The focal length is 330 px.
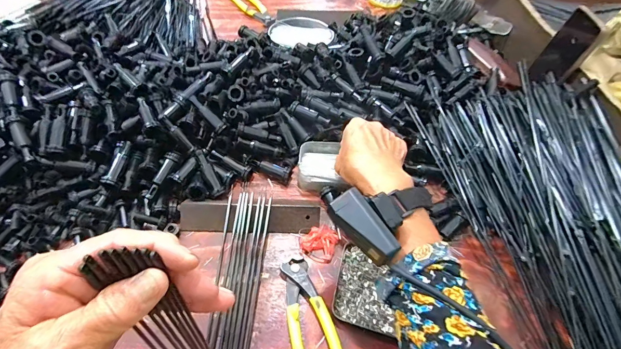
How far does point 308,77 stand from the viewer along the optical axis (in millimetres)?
538

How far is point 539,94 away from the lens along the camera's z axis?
48.7 cm

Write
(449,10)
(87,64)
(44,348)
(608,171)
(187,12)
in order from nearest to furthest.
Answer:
(44,348) < (608,171) < (87,64) < (449,10) < (187,12)

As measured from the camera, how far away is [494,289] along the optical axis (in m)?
0.399

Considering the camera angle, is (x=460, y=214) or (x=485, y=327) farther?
(x=460, y=214)

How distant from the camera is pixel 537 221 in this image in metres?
0.409

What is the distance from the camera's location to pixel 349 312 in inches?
14.36

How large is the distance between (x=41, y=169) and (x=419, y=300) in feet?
1.550

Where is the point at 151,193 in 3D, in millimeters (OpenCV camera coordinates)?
(-206, 25, 414)

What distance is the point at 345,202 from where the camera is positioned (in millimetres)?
302

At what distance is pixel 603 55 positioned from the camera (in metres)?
1.275

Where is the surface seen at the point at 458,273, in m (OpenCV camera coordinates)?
(0.126, 0.085, 0.289)

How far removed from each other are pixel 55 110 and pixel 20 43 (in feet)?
0.698

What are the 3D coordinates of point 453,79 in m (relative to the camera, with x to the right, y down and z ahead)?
(0.233, -0.156, 0.554)

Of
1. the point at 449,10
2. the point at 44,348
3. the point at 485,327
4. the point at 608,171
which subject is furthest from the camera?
the point at 449,10

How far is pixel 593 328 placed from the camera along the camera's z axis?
1.154 feet

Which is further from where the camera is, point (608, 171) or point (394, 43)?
point (394, 43)

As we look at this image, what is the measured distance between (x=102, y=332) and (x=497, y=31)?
0.778 m

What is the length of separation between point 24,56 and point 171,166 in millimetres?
304

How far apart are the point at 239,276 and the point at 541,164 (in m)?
0.404

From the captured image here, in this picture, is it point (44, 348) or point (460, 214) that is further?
point (460, 214)

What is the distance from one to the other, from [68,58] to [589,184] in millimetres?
729

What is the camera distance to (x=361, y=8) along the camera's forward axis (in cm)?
80.3
